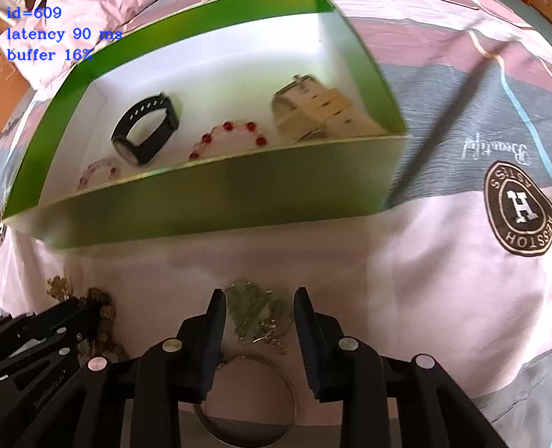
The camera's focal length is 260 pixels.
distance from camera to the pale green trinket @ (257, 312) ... 5.5 inches
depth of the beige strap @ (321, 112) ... 4.3 inches
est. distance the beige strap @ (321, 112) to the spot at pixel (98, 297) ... 7.4 inches
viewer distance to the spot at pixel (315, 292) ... 5.5 inches
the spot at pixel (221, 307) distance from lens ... 4.1 inches
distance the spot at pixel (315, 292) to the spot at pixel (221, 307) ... 2.2 inches
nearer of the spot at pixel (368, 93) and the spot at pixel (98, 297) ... the spot at pixel (368, 93)
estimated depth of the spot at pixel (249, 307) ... 5.5 inches
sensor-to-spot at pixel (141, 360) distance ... 2.5 inches
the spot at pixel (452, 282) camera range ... 5.0 inches
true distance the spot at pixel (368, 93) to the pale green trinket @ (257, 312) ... 5.3 inches
